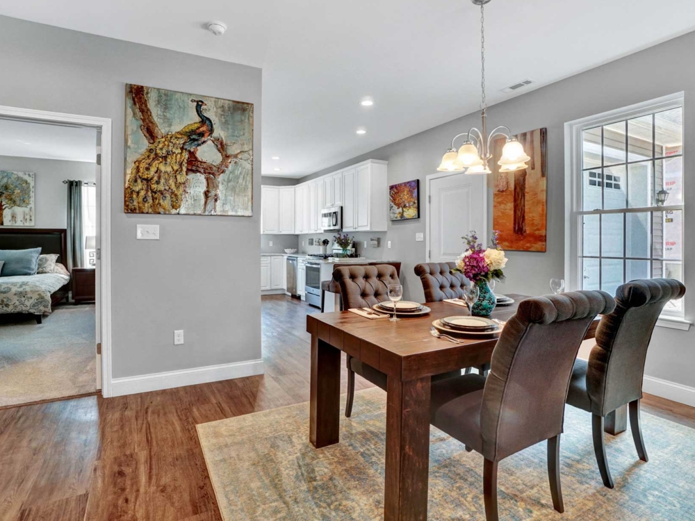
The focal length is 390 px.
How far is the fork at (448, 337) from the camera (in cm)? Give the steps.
Edge pixels: (430, 327), (462, 343)
Actual size ≈ 15.1 cm
Apparent size = √((462 - 430)² + (343 - 327)²) = 36 px
Distance = focal length × actual size / apparent size = 390 × 15.1 / 36 = 163.6 cm
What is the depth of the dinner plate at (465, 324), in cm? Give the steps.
Edge pixels: (440, 320), (497, 325)
Actual size ≈ 25.8 cm
Apparent size = √((497 - 440)² + (325 - 320)²) = 57 px
Distance = focal length × actual size / apparent size = 390 × 25.8 / 57 = 176.5 cm
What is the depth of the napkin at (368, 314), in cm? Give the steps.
Edge pixels: (347, 311), (389, 317)
Actual size ≈ 22.2 cm
Apparent size = √((389 - 347)² + (317 - 311)²) = 42 px
Distance = focal length × actual size / apparent size = 390 × 22.2 / 42 = 206.1 cm
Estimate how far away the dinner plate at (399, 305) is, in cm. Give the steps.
Edge pixels: (372, 306), (421, 306)
Actual size ≈ 27.3 cm
Apparent size = 421 - 372 = 49 px
Distance = focal length × actual size / apparent size = 390 × 27.3 / 49 = 217.3 cm
